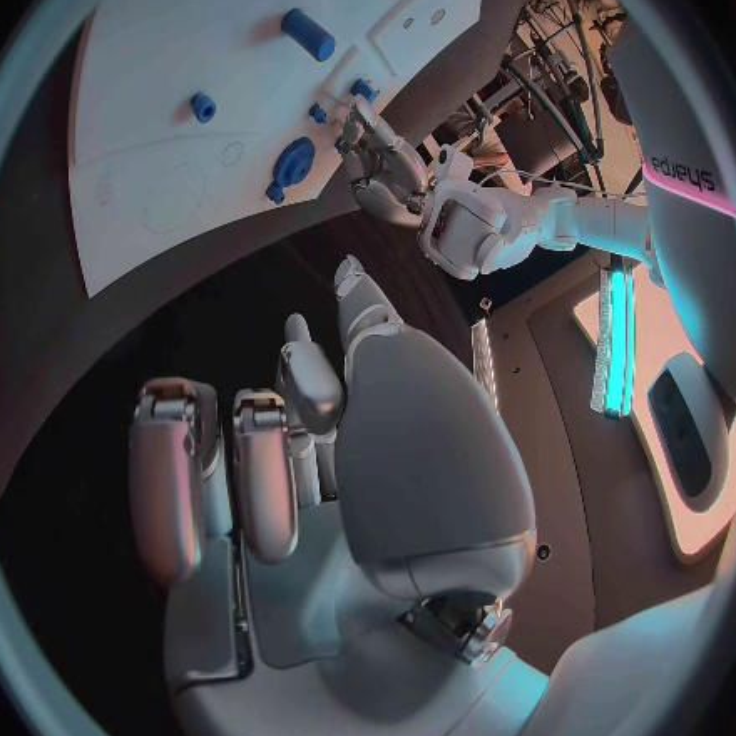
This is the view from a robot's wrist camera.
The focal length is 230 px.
Q: Is the point at [539, 332] or is the point at [464, 134] the farther one from the camera?
A: point at [539, 332]
Q: What distance separates the point at [184, 184] from the point at [480, 342]? In centimeters, please.
A: 273.9
Q: how far between the point at [539, 332] and the point at [271, 173]
In centimeters, please.
A: 244.2
Q: Is the gap between the camera and the point at [293, 196] smaller than 21 cm?
A: Nope.
Q: How far away from the viewer does the point at [184, 184] sit? In centimeters, please.
A: 12.7
Q: How far is the point at [390, 278] from where the picture was taken? In centimeters, please.
A: 149.2
